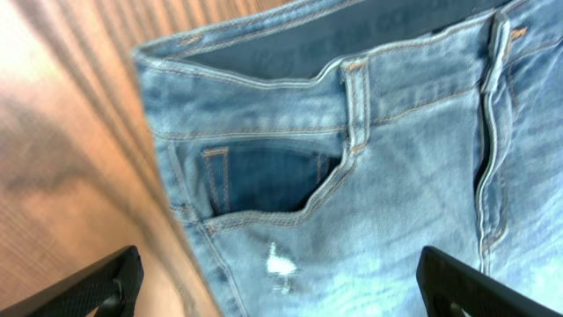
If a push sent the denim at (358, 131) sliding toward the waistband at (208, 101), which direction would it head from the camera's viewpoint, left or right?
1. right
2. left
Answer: 2. left
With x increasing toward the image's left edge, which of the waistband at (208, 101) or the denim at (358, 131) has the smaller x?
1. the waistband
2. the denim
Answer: 2. the denim
